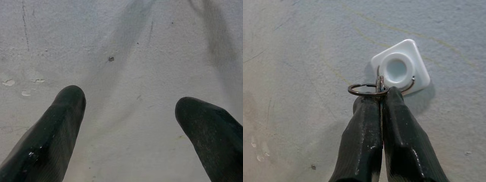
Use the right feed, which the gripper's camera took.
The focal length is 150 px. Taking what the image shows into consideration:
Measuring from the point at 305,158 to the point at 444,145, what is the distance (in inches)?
6.93

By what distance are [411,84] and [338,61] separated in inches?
3.13

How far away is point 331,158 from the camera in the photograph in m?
0.180

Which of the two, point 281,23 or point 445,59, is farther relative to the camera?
point 281,23

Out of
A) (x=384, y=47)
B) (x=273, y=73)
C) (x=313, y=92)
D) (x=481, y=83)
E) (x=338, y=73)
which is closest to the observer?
(x=481, y=83)

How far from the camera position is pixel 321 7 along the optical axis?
0.160 metres

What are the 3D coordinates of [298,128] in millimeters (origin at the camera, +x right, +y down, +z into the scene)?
(-87, 55, 205)

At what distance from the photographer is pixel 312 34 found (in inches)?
6.75

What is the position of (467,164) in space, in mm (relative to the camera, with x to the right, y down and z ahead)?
(75, 55, 109)

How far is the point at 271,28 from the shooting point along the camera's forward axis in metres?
0.211

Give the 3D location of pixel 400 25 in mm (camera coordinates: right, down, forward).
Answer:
(29, -49, 121)

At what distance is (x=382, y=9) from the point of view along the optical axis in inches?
4.99

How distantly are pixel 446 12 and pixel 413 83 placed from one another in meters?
0.054

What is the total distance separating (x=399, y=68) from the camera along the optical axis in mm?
117

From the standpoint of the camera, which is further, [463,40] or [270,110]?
[270,110]

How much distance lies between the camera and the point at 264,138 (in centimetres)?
26.0

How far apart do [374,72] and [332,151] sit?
0.110m

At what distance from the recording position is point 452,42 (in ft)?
0.344

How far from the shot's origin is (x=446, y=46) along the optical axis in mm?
107

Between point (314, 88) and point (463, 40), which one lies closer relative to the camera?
point (463, 40)

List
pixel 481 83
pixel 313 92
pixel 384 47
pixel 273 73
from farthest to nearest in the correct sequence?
pixel 273 73, pixel 313 92, pixel 384 47, pixel 481 83

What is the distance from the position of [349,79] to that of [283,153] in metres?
0.174

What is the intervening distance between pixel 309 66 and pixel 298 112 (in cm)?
6.7
